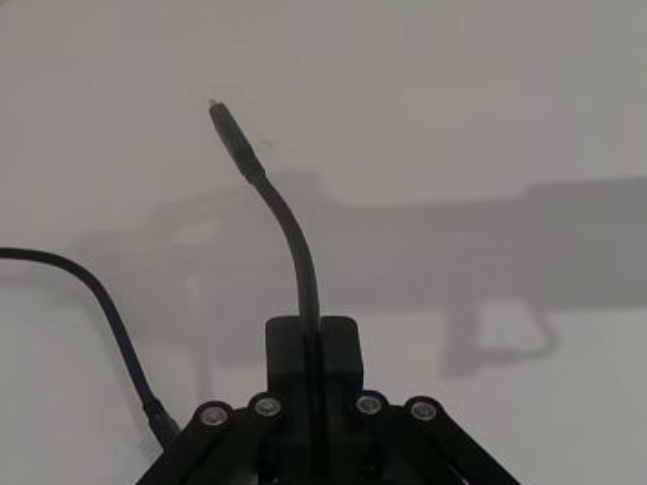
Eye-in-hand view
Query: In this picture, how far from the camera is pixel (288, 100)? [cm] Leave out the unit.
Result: 35.7
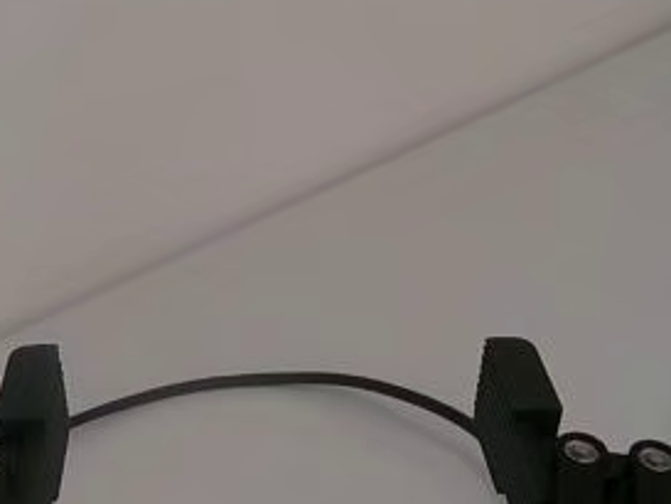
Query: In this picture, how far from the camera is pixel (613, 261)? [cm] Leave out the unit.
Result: 42.1
